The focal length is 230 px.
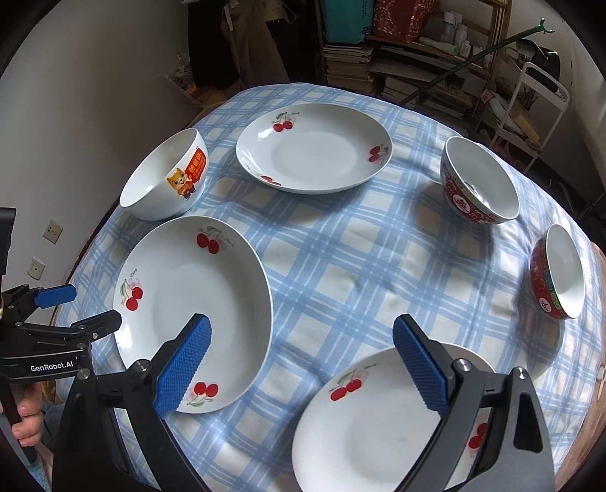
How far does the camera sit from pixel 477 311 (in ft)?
0.572

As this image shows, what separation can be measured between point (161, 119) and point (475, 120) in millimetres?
1382

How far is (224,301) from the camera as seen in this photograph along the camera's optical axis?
0.685 ft

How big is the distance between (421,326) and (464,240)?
104 millimetres

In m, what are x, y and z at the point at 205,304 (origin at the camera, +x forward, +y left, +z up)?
(0.209, 0.093, -0.051)

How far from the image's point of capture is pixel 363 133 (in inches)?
10.89

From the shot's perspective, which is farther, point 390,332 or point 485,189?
point 485,189

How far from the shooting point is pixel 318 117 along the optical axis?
11.87 inches

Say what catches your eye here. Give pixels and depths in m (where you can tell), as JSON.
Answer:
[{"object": "blue checked tablecloth", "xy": [360, 257], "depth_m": 0.204}, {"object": "white cat bowl", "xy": [166, 181], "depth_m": 0.201}, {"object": "white wire rack", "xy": [530, 106]}]

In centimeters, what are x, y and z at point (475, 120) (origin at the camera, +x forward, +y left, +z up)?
(62.7, -68.6, 51.8)

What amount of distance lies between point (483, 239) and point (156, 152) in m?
0.439

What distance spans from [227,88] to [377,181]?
91.4cm

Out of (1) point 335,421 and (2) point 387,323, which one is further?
(2) point 387,323

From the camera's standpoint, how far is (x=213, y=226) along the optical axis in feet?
0.693

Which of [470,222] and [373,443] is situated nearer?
[373,443]

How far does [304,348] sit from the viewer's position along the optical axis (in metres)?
0.182

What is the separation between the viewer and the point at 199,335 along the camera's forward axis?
9.6 centimetres

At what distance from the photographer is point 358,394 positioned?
6.27 inches
